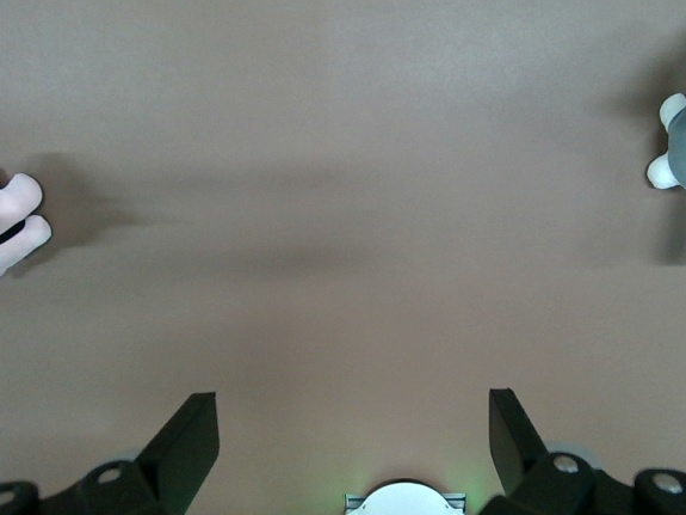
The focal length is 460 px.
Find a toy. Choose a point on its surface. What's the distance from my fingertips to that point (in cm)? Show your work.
Where the fingertips would meet: at (354, 398), depth ≈ 16.4 cm
Toy: at (25, 233), depth ≈ 55.8 cm
Forward = object depth - fingertip depth = 55.8 - 16.4 = 39.4 cm
Right of the fingertips ≈ -42.8 cm
Down from the fingertips ≈ -5.5 cm
Straight-line distance = sqrt(forward^2 + right^2 + down^2) = sqrt(39.4^2 + (-42.8)^2 + (-5.5)^2) = 58.4 cm
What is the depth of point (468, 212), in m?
0.584
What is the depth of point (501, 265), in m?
0.601
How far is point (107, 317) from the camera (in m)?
0.626
